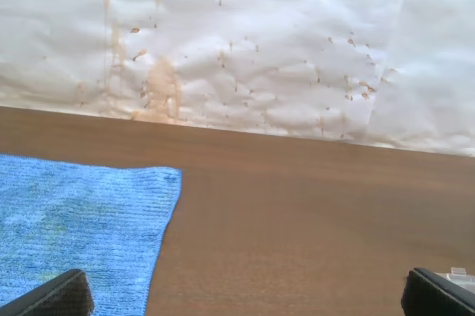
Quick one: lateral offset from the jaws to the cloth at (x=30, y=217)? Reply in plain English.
To line the gripper up with the cloth at (x=30, y=217), it needs to move 23.8 centimeters to the left.
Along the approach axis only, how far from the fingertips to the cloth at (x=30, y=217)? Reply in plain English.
Measured along the approach axis, the fingertips are short of the cloth at (x=30, y=217) by 20.2 centimeters.
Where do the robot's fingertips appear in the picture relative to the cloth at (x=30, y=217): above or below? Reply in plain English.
In the picture, the robot's fingertips are below the cloth at (x=30, y=217).
